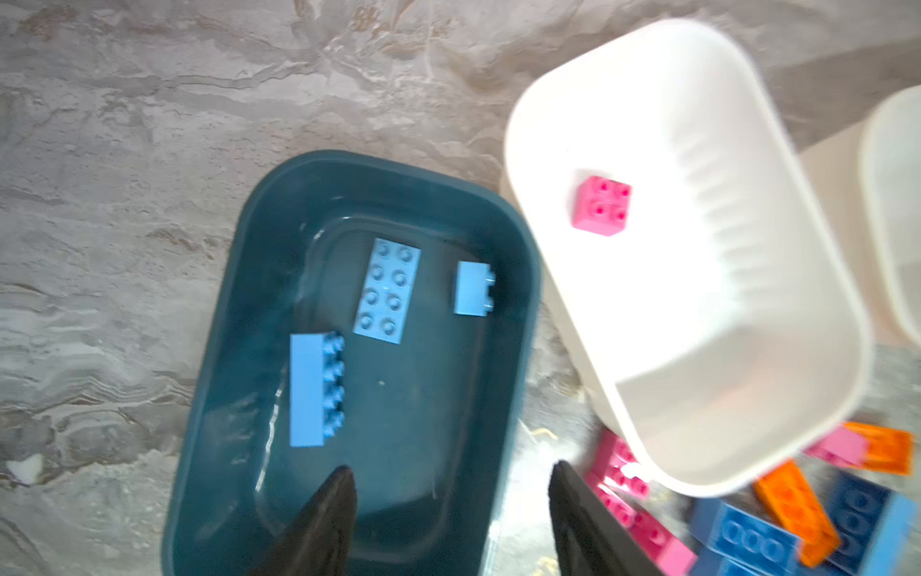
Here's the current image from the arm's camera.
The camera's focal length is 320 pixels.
[request] Is the blue brick at pixel (388, 279) more than 5.3 cm in width? Reply YES or NO.
[reply] NO.
[request] Horizontally in the photo, is the path from the small pink lego at pixel (602, 197) to the blue brick at pixel (388, 279) to the right or to the left?
[reply] left
[request] The small pink lego at pixel (602, 197) remains still. In the picture, must the dark teal rounded plastic tub at pixel (423, 440) travel down or up to get to it?
[reply] up
[request] Direction in the image for moving the dark teal rounded plastic tub at pixel (423, 440) to the blue brick at pixel (388, 279)? Answer up or down.
[reply] up
[request] Imagine someone sliding the dark teal rounded plastic tub at pixel (423, 440) over to the small pink lego at pixel (602, 197). Right or left, in the image?
[reply] right
